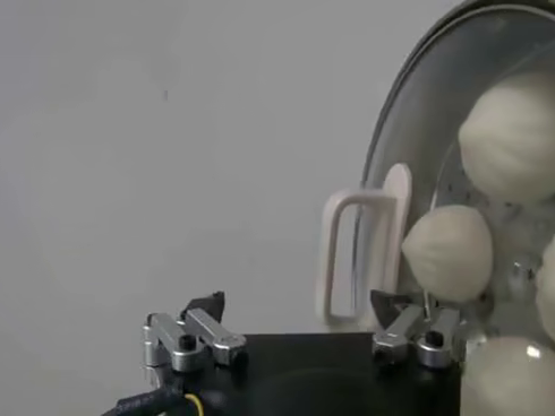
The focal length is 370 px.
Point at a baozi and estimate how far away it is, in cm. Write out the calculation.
Position in the image: (523, 135)
Edges: (494, 197), (554, 76)
Span in pixels = √((554 − 494)² + (197 − 76)²) = 135 px
Actual span ≈ 7.2 cm
Depth = focal length × actual span / span in pixels = 370 × 7.2 / 135 = 19.7 cm
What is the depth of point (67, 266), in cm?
54.3
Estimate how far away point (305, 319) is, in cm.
56.2
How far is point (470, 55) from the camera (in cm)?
23.1
